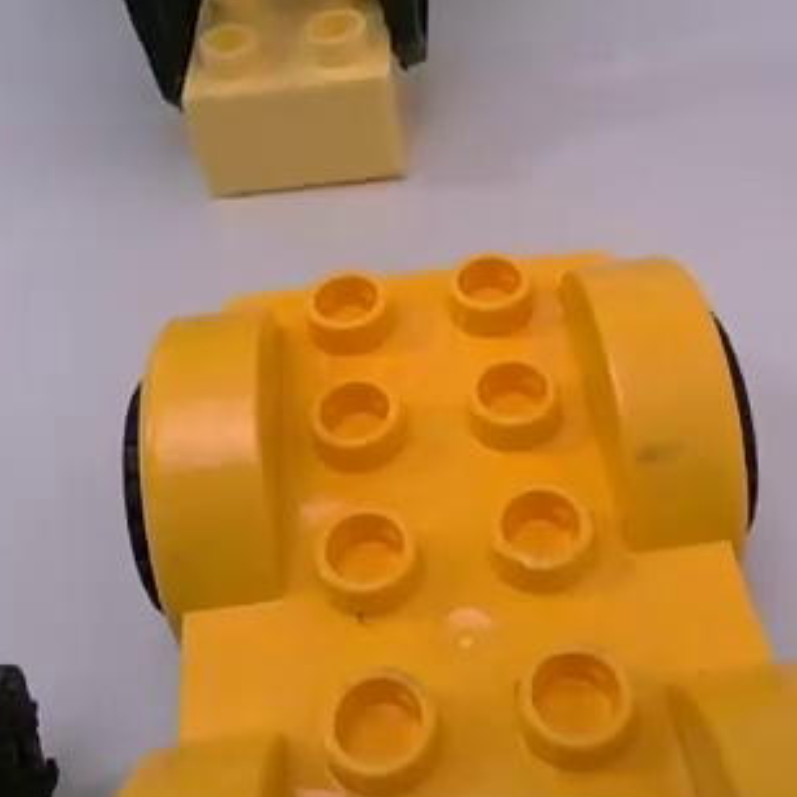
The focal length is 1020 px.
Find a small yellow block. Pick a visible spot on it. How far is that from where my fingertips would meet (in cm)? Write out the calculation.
Where the fingertips would meet: at (439, 717), depth ≈ 9.5 cm
Small yellow block: at (292, 86), depth ≈ 15.3 cm
Forward = object depth - fingertip depth = 15.3 - 9.5 = 5.8 cm
Right of the fingertips ≈ -2.2 cm
Down from the fingertips ≈ -7.4 cm
Total distance = √(forward² + right² + down²) = √(5.8² + (-2.2)² + (-7.4)²) = 9.7 cm
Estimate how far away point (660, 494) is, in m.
0.093
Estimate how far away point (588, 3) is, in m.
0.200
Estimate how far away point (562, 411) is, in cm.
10.4
